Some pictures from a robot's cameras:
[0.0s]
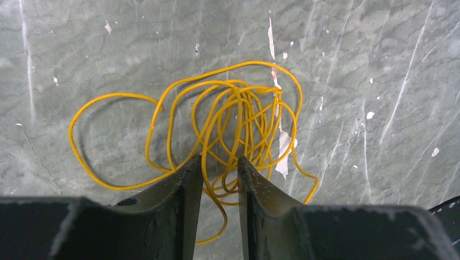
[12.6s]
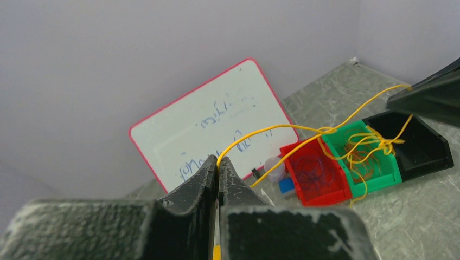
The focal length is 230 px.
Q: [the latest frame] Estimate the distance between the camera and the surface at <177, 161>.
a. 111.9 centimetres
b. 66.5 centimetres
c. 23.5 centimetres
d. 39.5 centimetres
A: b.
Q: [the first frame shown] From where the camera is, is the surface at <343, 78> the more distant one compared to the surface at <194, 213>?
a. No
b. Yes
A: b.
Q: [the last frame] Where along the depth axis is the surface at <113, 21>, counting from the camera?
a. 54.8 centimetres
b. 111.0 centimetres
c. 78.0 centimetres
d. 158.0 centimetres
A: a.
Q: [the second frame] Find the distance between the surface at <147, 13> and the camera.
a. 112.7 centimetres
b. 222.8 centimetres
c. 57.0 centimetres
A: c.
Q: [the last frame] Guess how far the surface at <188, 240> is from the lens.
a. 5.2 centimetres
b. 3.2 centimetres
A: a.
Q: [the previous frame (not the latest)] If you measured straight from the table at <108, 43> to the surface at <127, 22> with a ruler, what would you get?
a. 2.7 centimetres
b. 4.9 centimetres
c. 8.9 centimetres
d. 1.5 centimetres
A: d.
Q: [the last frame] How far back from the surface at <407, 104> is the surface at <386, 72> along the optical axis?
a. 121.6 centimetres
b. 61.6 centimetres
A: b.
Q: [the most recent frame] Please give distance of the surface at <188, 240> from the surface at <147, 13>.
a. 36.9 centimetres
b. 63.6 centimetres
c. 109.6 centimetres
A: b.
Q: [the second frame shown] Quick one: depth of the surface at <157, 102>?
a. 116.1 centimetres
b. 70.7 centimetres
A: b.
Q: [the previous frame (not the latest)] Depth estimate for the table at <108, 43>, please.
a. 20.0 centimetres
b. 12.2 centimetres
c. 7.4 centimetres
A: b.
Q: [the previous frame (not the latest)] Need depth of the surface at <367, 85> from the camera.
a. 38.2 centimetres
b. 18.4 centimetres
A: b.
